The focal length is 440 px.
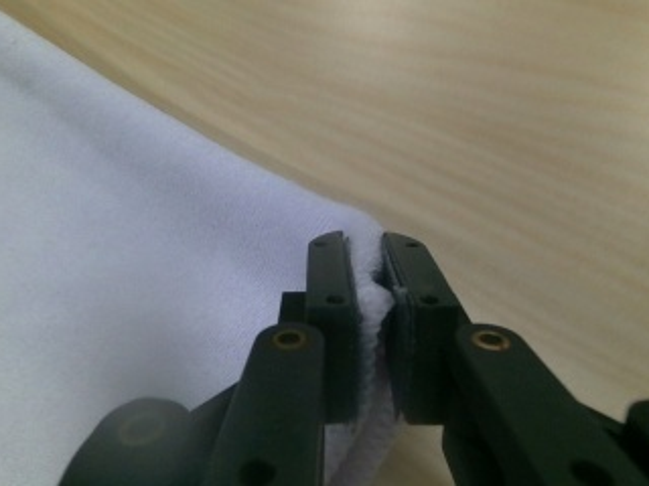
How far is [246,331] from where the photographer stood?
0.126 metres

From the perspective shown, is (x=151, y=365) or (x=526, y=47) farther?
(x=526, y=47)

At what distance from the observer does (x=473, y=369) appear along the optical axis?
0.063 meters

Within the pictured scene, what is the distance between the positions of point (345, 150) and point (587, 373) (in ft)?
0.359

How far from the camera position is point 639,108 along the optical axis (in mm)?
161

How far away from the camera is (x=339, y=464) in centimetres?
9.5

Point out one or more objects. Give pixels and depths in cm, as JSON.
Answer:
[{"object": "towel", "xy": [78, 252], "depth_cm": 16.2}]

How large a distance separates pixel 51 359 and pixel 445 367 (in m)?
0.122

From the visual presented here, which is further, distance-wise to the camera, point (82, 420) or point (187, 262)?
point (187, 262)

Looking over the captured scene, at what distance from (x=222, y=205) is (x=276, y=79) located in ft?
0.241

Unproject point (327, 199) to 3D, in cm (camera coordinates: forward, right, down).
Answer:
(16.3, 0.1, -1.6)

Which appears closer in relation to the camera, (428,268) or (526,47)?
(428,268)

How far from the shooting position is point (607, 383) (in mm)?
121

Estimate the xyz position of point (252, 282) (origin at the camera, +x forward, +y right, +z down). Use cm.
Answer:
(13.7, -2.2, 1.2)

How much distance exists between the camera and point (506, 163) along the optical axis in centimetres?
15.9

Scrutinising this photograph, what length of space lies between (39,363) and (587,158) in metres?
0.194

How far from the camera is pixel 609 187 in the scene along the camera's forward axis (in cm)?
14.8

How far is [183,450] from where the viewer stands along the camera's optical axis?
5.1 centimetres
